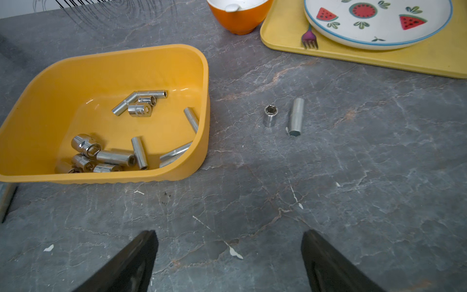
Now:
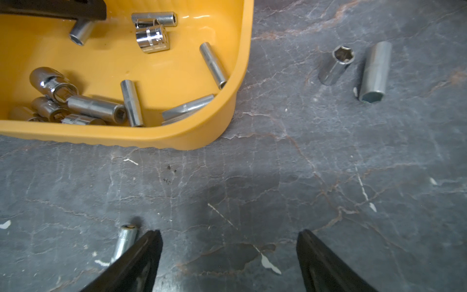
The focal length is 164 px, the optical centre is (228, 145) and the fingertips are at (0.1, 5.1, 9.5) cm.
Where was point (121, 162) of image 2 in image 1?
[132, 194]
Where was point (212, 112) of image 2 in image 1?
[190, 153]
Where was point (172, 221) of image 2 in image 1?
[168, 231]
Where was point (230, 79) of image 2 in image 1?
[198, 131]
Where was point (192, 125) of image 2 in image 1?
[179, 163]
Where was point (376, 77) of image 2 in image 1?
[295, 121]
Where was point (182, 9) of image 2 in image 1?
[171, 85]
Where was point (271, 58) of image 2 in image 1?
[232, 112]
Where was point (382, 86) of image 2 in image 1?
[298, 127]
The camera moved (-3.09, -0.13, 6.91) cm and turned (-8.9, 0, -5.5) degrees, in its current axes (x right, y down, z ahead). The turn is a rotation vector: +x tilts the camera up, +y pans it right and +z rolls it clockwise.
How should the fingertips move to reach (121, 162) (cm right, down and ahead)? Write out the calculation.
Same point in image 1: (132, 194)
Lens distortion: small
Corrected for the turn = (132, 194) rotated by (8.9, 0, 5.5) degrees = (132, 158)
Shift in x = 132 − 121 = 11 px
Pixels from centre = 132 − 228 = -96 px
Depth = (focal length × move right − pixels from centre × move ahead) ÷ shift = (164 × (-3.09) − (-96) × 6.91) ÷ 11 = (-506.76 − (-663.36)) ÷ 11 = 156.6 ÷ 11 = 14.2 cm
Right of the camera = (x − centre x) × depth ÷ focal length = (121 − 228) × 14.2 ÷ 164 = -9.3 cm
Down from the camera = (y − centre y) × depth ÷ focal length = (162 − 145) × 14.2 ÷ 164 = 1.5 cm
From the fingertips = (right, down, depth) − fingertips = (-9.3, 1.5, 14.2) − (0.1, 5.1, 9.5) = (-9.4, -3.6, 4.7) cm
Between the fingers? no
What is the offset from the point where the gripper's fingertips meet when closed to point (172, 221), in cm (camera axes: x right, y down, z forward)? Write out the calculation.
Same point in image 1: (168, 231)
Lens distortion: small, but non-square pixels can throw off triangulation
Depth ≈ 12.8 cm
Right of the camera ≈ -4.4 cm
Down from the camera ≈ 5.6 cm
From the fingertips = (right, down, depth) − fingertips = (-4.4, 5.6, 12.8) − (0.1, 5.1, 9.5) = (-4.5, 0.5, 3.3) cm
Between the fingers? no
